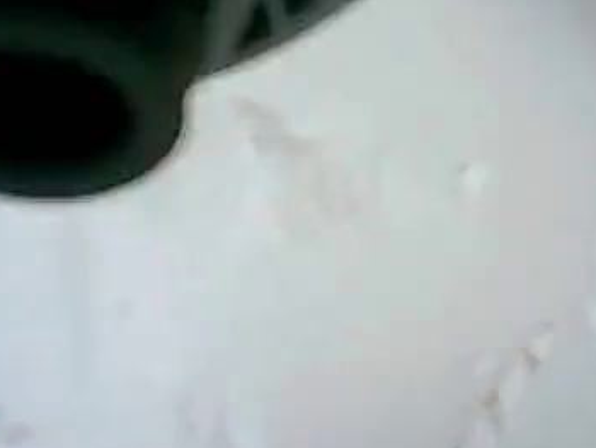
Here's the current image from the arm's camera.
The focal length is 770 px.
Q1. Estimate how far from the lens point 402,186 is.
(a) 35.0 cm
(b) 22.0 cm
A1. (b)

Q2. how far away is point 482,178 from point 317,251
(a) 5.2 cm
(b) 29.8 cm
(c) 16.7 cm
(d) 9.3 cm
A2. (a)

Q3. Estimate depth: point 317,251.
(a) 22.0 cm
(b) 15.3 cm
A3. (a)

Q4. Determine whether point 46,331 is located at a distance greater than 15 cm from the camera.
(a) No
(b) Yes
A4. (b)

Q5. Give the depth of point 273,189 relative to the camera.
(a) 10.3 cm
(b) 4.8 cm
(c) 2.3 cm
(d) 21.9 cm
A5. (d)

